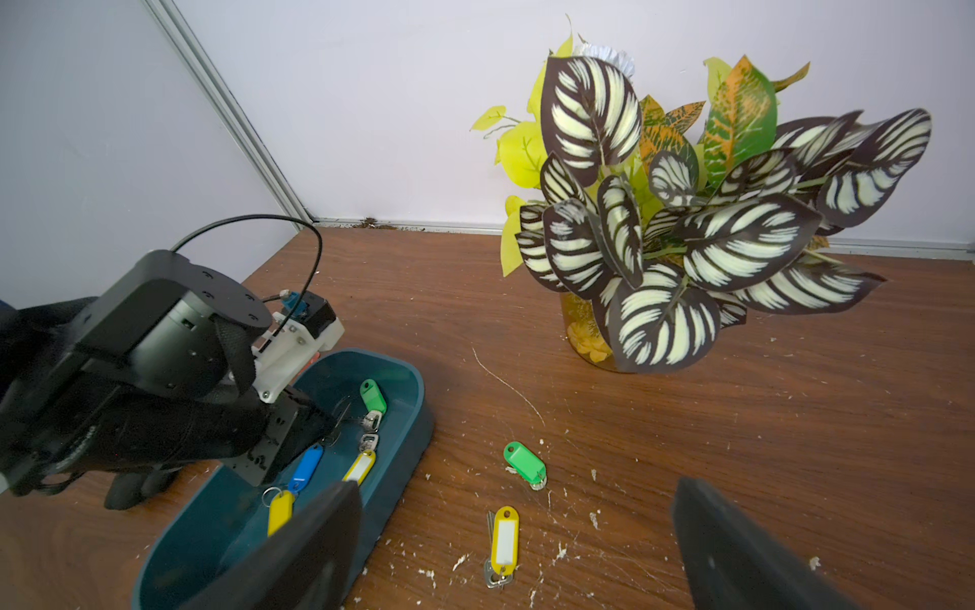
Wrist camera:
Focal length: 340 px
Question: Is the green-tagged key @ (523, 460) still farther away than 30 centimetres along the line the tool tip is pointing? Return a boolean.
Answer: false

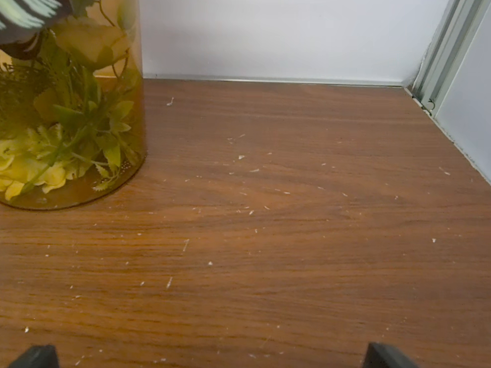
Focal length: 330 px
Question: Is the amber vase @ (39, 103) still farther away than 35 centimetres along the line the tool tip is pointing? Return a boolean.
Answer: false

